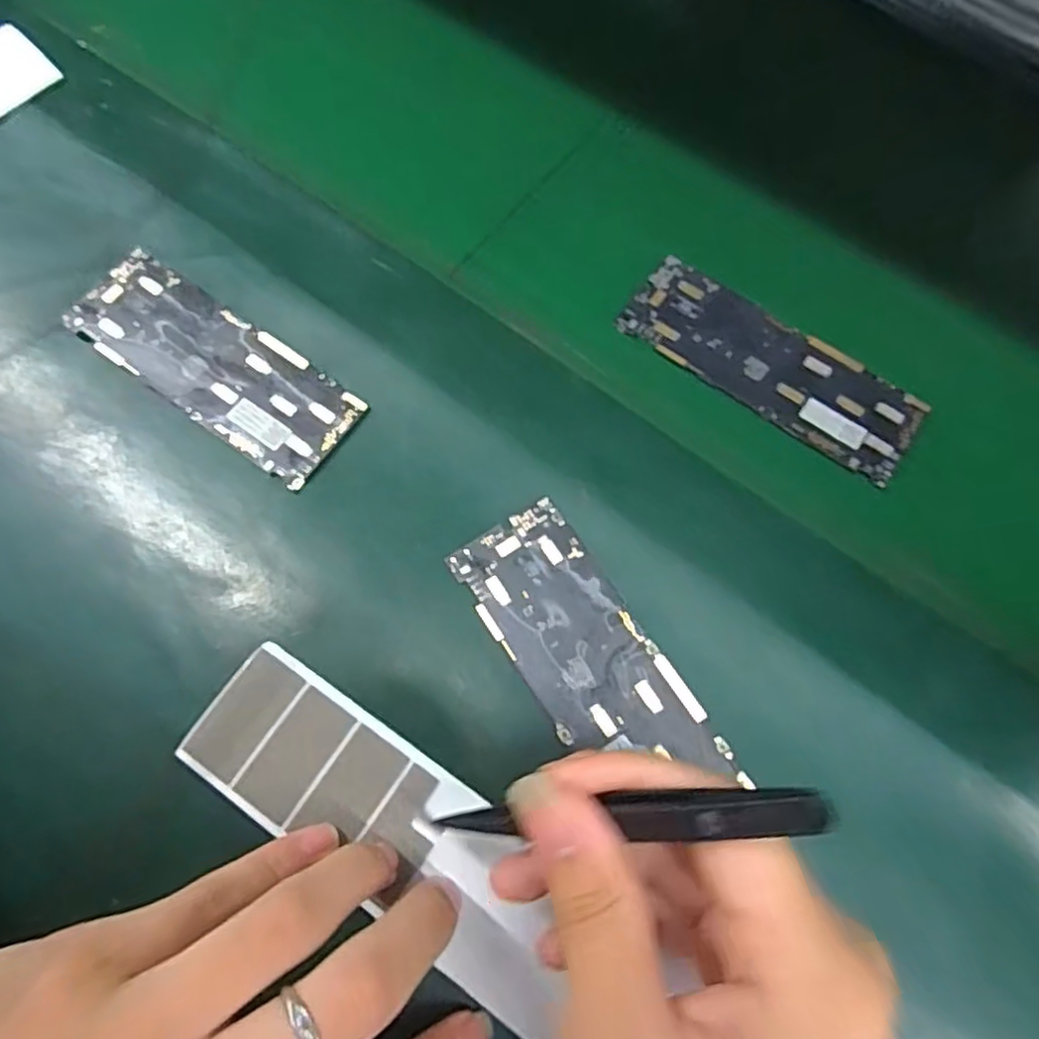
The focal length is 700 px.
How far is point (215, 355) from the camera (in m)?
0.273
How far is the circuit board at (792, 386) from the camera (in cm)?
28.5
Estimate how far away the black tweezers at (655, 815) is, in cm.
18.5
